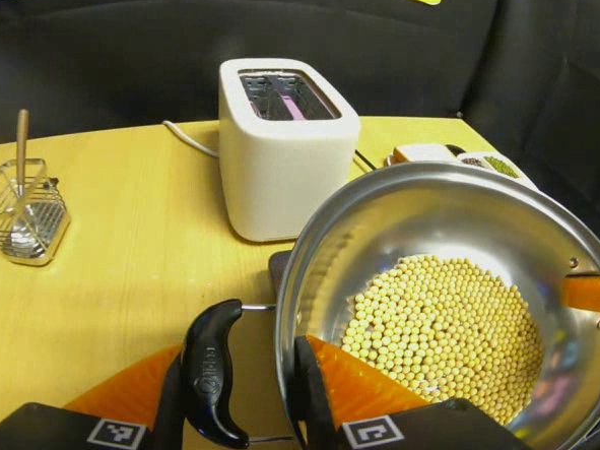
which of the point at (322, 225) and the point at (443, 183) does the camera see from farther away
the point at (443, 183)
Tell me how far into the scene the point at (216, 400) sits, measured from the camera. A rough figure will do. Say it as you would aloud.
eleven centimetres
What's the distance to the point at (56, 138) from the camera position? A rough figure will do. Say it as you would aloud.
forty-eight centimetres
